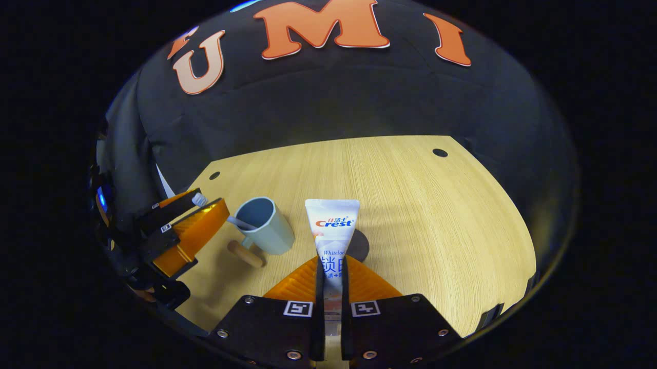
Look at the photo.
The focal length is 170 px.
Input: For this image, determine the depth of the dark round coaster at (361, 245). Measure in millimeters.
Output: About 263 millimeters
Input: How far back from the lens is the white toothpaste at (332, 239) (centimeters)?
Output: About 13.2 centimeters
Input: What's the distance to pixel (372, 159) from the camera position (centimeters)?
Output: About 44.4 centimeters
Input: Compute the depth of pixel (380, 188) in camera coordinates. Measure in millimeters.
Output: About 356 millimeters
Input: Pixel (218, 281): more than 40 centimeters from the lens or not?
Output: No
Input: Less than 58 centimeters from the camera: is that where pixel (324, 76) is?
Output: Yes
